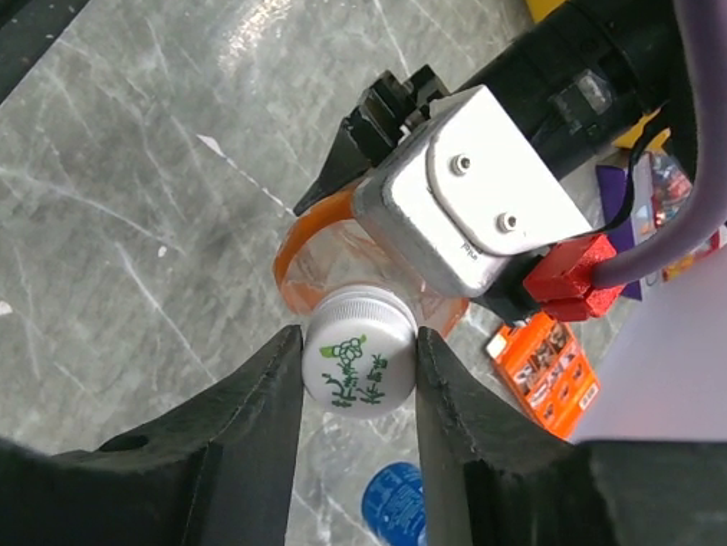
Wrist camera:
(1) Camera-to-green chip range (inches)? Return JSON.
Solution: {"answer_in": null}
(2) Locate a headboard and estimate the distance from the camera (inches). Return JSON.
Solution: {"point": null, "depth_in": null}
